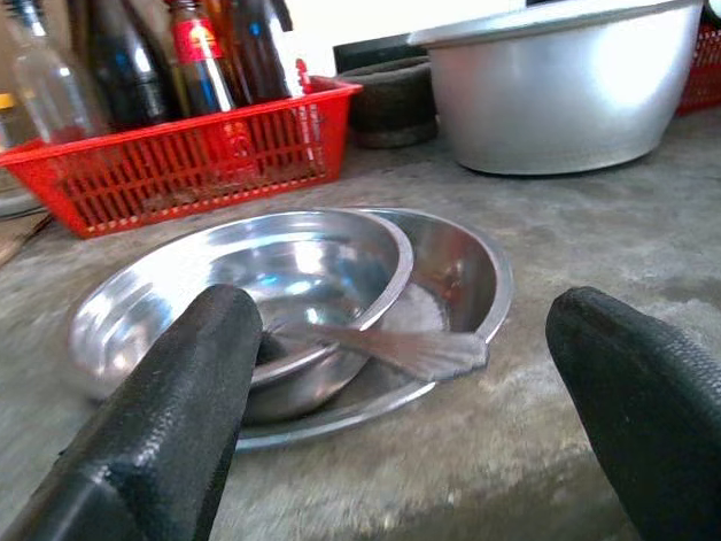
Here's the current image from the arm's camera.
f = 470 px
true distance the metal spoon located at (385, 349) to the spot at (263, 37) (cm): 34.9
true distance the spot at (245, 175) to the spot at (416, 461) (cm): 33.9
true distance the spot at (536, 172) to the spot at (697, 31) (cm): 13.7
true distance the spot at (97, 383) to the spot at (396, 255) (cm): 12.0
